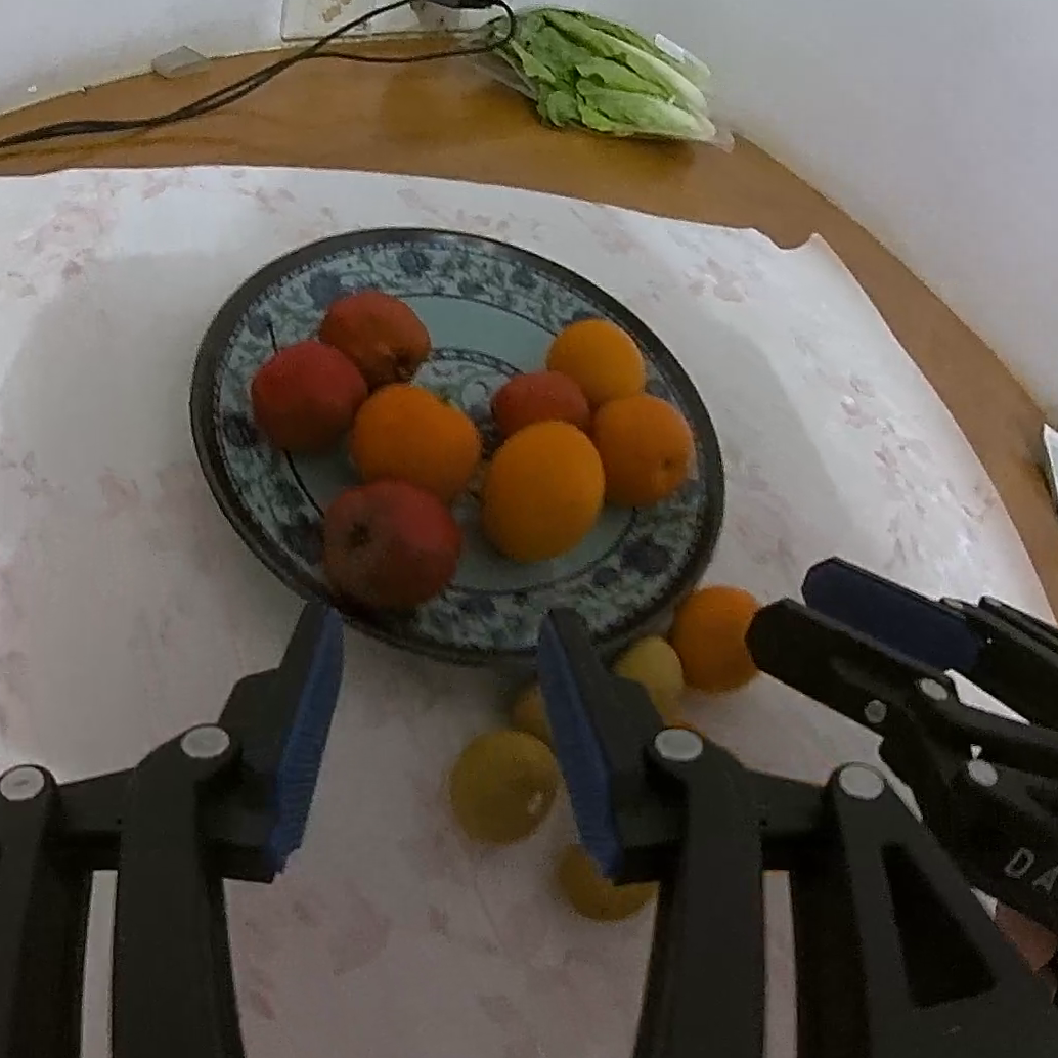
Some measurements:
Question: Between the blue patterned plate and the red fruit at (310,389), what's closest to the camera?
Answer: It looks like the red fruit is nearer.

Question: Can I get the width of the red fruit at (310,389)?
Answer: My estimate is 3.1cm.

